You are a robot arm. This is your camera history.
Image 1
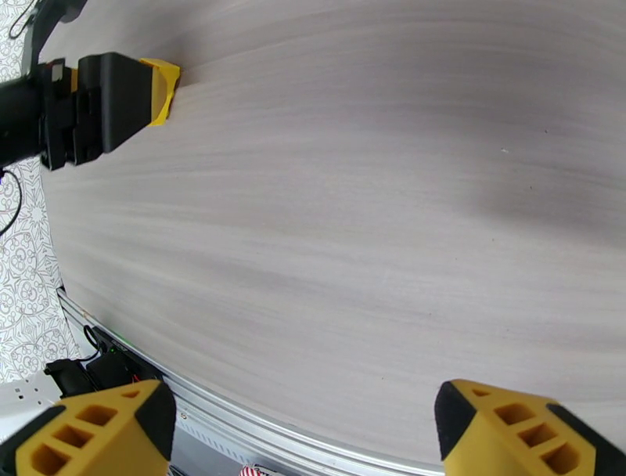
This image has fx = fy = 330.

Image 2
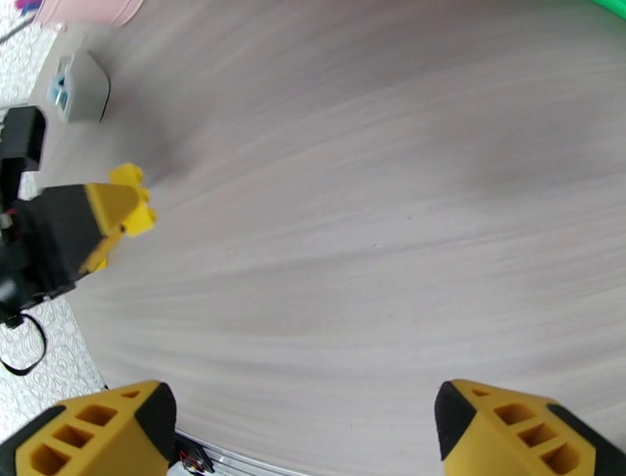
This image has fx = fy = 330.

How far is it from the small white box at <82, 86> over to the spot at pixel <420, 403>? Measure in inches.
16.5 inches

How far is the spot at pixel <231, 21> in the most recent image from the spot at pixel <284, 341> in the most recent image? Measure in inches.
9.5 inches

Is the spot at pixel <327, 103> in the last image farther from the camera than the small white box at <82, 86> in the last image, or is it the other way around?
The small white box at <82, 86> in the last image

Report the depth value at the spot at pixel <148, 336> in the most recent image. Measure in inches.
14.2 inches

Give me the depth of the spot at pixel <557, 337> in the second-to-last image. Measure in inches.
5.5 inches

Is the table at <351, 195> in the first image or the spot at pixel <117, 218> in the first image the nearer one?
The table at <351, 195> in the first image

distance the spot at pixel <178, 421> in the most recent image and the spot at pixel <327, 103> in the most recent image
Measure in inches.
18.5 inches

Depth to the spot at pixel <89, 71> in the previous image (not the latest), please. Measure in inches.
5.1 inches

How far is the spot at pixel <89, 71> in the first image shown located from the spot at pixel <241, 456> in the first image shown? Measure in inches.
16.6 inches

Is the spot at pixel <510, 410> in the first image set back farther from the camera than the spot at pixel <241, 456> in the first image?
No

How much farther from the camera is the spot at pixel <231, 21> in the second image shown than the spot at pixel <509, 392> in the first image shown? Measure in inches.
4.6 inches

